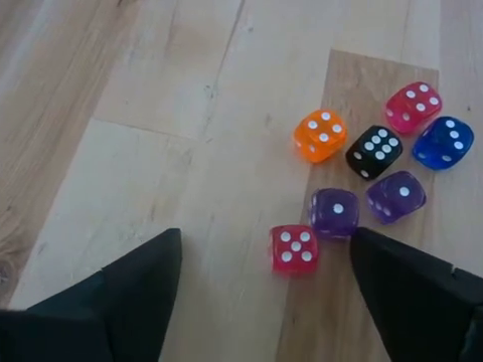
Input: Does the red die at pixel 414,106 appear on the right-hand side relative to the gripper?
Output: yes
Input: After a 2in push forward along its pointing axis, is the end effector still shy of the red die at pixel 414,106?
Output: no
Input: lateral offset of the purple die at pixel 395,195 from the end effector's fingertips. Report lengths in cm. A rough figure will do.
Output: right 4cm
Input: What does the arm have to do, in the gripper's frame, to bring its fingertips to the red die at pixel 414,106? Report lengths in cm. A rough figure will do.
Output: right 5cm, up 4cm, forward 2cm
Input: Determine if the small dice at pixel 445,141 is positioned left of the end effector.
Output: no
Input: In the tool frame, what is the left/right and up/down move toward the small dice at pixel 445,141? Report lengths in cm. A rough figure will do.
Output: right 6cm, up 3cm
